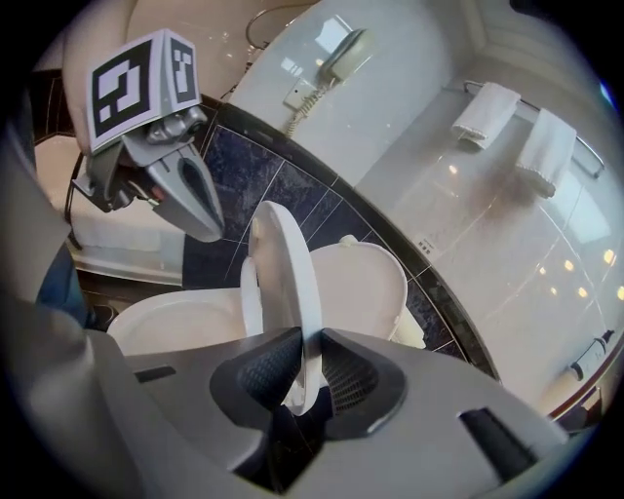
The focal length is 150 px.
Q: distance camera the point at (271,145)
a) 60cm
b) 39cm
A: b
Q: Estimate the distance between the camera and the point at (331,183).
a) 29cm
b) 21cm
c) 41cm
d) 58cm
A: d
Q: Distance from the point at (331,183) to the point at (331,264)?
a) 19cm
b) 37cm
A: b
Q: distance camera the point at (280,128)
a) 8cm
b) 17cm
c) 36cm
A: c
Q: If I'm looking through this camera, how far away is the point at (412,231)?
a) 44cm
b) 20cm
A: a
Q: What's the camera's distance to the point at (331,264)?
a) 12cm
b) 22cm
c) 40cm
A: c
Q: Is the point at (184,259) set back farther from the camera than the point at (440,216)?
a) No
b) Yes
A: b
